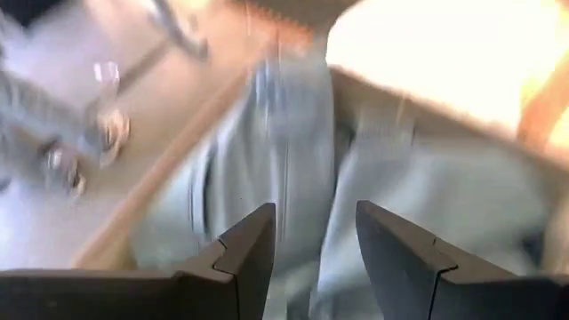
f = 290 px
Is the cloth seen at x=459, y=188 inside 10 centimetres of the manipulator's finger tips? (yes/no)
No.
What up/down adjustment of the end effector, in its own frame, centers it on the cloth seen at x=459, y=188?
Down by 2.9 centimetres.
